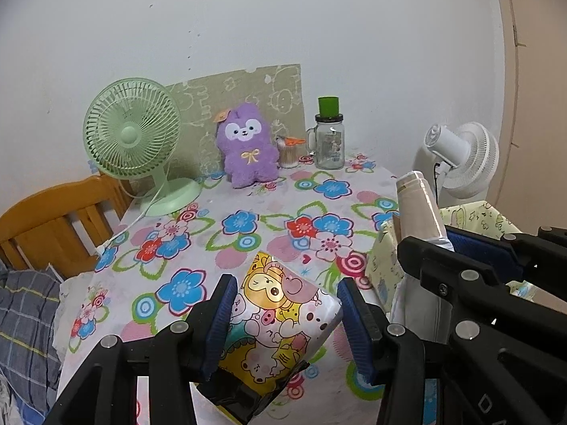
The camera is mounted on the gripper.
Which way should I push the white fan located at (468, 151) to get it closer to the green fan located at (132, 122): right or left, from the camera's view?
left
Pulled directly away from the camera, would the cartoon-printed tissue pack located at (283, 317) lead the way ahead of the purple plush toy?
no
Suppose the green fan located at (132, 122) is rotated so it points at the purple plush toy. Does it then point left or right in the camera's view?
right
Mirror the photo across its vertical centre line. From the white fan located at (468, 151), which way is the cartoon-printed tissue pack now, left or right?
right
Reading the picture as a north-up map, is the cartoon-printed tissue pack further north than the white fan located at (468, 151)?
no
If a second camera were placed far out along the first camera's view direction, facing back at it, which object would it see as more distant, the green fan located at (132, 122) or the cartoon-printed tissue pack?
the cartoon-printed tissue pack
